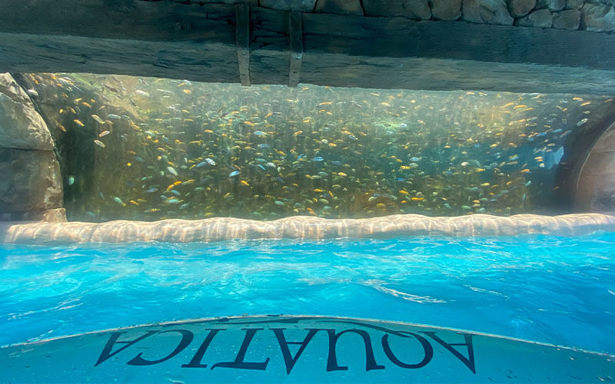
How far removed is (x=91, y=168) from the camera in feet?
33.0

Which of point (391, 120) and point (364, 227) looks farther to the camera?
point (391, 120)

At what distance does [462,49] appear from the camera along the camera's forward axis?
9.98ft

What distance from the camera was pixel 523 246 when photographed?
22.6 feet

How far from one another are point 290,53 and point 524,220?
7.23m

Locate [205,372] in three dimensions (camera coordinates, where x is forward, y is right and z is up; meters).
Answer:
(2.43, -0.70, -1.24)

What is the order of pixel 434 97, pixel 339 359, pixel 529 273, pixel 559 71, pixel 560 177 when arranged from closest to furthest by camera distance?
pixel 339 359, pixel 559 71, pixel 529 273, pixel 560 177, pixel 434 97

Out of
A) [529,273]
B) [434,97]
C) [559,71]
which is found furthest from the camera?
[434,97]

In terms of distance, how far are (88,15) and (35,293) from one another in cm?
333

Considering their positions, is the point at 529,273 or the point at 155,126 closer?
the point at 529,273

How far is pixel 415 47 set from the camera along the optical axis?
118 inches

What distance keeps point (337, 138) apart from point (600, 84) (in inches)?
389

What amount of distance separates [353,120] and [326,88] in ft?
5.14

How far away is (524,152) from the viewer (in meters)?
12.7

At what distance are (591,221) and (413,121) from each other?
7.63 m

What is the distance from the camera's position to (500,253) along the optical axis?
6.22m

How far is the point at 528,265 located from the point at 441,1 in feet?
13.8

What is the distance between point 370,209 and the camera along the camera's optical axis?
41.9 ft

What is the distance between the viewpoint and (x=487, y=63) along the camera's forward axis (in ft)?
10.2

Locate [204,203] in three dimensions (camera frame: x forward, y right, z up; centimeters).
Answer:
(1227, -358, -39)

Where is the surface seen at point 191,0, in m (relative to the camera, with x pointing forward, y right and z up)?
(2.77, -0.90, 1.50)

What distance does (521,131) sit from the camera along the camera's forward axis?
1237cm

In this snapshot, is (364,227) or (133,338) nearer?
(133,338)
